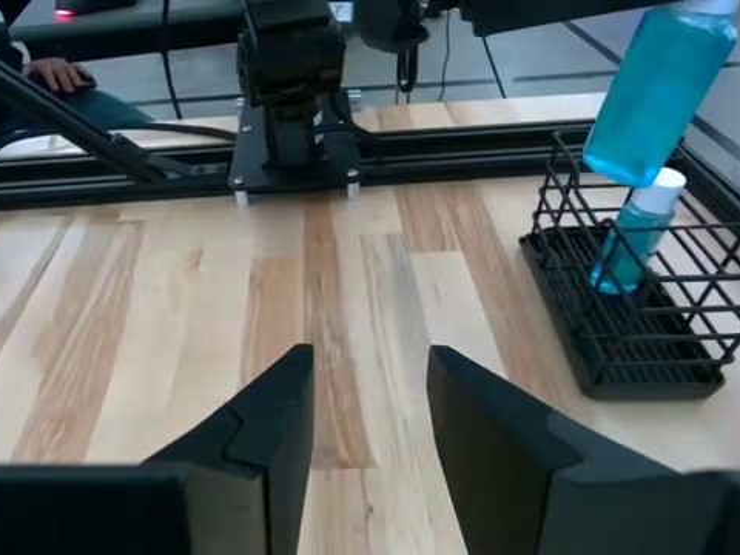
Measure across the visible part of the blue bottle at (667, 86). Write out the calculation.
Physical size ~ 3.4 cm
Edges: (622, 62), (698, 103)
Size in pixels = sqrt((698 - 622)**2 + (103 - 62)**2) = 86 px
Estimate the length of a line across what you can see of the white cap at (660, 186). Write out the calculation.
Physical size ~ 2.9 cm
Edges: (648, 211), (670, 168)
Size in pixels = sqrt((670 - 648)**2 + (211 - 168)**2) = 48 px
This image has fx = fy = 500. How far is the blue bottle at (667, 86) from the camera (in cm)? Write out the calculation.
Depth = focal length * physical size / size in pixels = 500 * 3.4 / 86 = 19.8 cm
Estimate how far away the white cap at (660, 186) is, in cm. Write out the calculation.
Depth = focal length * physical size / size in pixels = 500 * 2.9 / 48 = 30.2 cm
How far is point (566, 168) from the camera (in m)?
0.486
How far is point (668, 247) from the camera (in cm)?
39.8
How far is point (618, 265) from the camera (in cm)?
32.1
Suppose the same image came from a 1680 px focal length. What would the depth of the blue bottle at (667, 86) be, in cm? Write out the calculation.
Depth = focal length * physical size / size in pixels = 1680 * 3.4 / 86 = 66.4 cm
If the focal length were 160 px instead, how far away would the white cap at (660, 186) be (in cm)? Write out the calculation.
Depth = focal length * physical size / size in pixels = 160 * 2.9 / 48 = 9.7 cm
